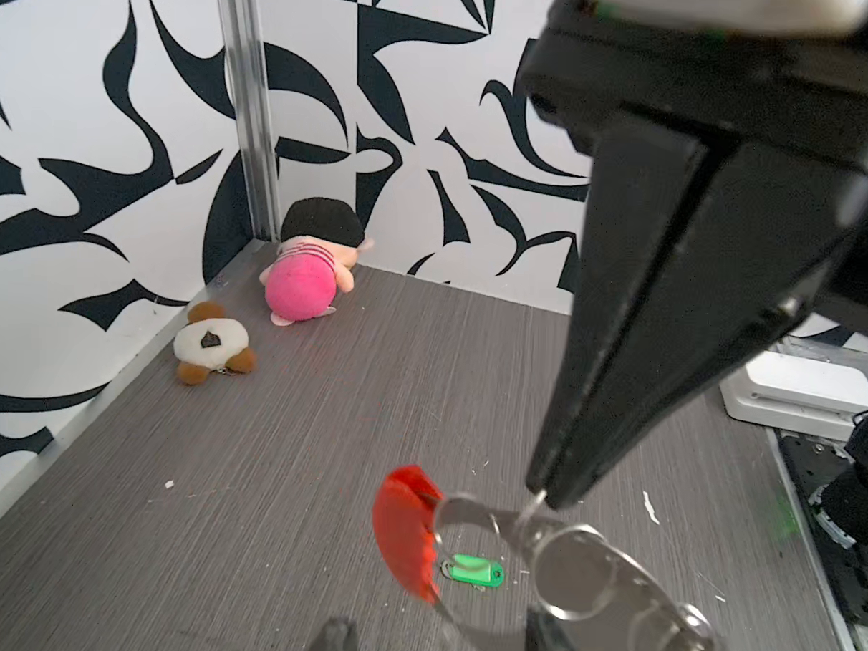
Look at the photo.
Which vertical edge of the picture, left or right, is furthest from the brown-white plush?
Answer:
right
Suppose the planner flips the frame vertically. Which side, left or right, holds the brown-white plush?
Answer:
left
